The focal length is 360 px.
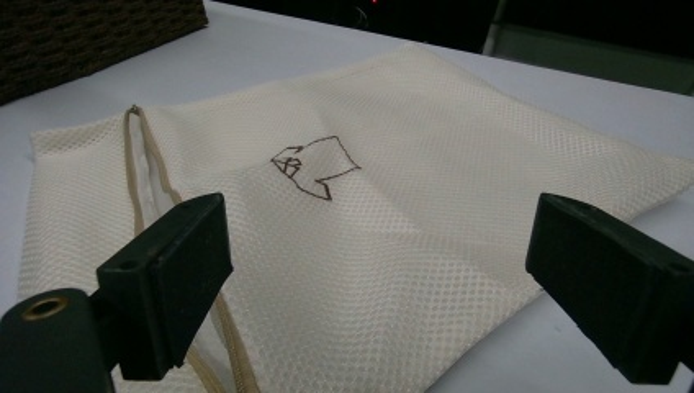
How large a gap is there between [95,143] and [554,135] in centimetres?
35.0

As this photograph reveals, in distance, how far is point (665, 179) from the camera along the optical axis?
0.758ft

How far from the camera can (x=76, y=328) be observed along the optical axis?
5.5 cm

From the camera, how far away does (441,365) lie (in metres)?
0.146

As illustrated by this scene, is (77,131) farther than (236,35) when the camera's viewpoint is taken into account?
No

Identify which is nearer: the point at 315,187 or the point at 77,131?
the point at 315,187

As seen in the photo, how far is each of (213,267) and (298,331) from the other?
7.6 cm

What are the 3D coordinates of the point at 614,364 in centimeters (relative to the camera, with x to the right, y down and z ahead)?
(5.5, 3.4, 7.2)

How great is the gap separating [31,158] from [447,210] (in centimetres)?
29.7

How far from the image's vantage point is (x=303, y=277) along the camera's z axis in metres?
0.178

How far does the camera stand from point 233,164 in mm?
245

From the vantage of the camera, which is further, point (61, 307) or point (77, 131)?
point (77, 131)

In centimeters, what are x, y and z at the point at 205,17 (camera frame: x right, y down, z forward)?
(-18.5, -23.9, 46.7)

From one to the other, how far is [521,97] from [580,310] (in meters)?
0.316

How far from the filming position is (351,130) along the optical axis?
0.282m

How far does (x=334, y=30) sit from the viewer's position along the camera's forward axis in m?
0.480

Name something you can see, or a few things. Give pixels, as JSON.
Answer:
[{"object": "mesh bag", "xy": [369, 246]}]

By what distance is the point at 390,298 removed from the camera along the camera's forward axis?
0.548 ft
